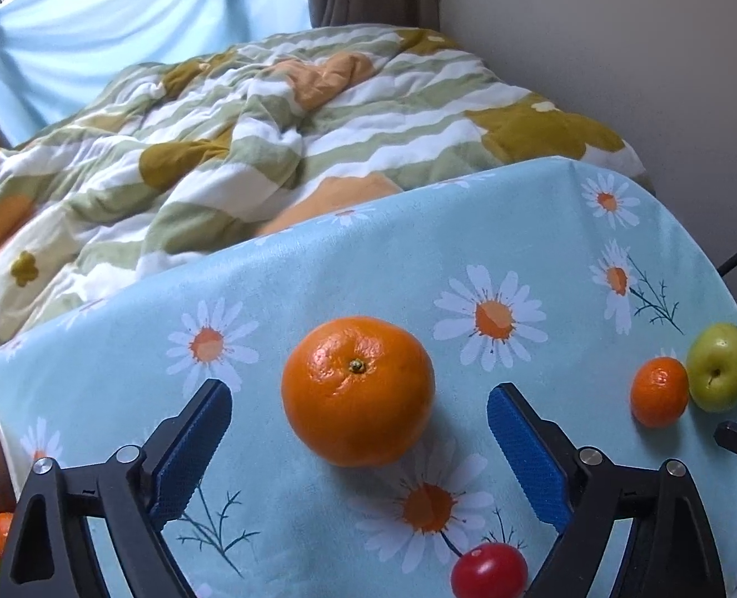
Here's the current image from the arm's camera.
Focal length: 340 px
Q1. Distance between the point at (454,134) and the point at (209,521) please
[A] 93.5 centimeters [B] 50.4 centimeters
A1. [B] 50.4 centimeters

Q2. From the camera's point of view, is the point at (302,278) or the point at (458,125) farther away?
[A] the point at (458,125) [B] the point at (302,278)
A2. [A] the point at (458,125)

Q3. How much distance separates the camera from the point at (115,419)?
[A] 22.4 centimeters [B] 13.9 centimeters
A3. [B] 13.9 centimeters

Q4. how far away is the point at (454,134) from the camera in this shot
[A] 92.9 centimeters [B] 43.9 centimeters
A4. [B] 43.9 centimeters

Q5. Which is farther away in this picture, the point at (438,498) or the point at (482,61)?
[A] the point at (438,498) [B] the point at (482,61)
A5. [B] the point at (482,61)

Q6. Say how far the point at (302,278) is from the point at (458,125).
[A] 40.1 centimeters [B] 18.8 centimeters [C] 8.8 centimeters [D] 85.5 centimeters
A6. [A] 40.1 centimeters

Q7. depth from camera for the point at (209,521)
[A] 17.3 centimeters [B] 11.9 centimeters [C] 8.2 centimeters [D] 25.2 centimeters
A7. [B] 11.9 centimeters

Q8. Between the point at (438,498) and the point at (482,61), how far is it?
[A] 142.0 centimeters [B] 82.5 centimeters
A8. [B] 82.5 centimeters

